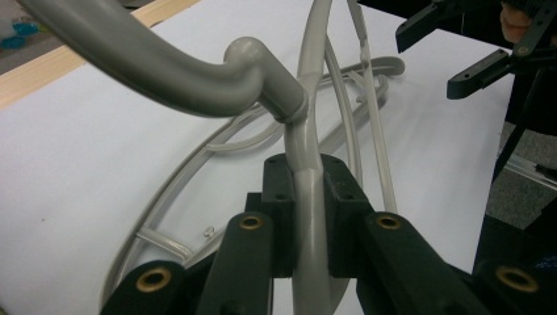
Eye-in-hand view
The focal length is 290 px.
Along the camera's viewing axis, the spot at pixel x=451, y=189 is 0.296 m out.
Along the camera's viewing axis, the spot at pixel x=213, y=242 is 0.246 m out.
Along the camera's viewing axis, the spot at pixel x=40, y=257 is 0.231 m out.
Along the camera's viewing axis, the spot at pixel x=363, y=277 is 0.074 m out.
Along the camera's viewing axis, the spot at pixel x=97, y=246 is 0.239 m out.
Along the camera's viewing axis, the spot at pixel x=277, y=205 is 0.077 m out.
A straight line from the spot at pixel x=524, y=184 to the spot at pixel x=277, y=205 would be 1.334 m long.
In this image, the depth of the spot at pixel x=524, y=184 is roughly 1.046 m.
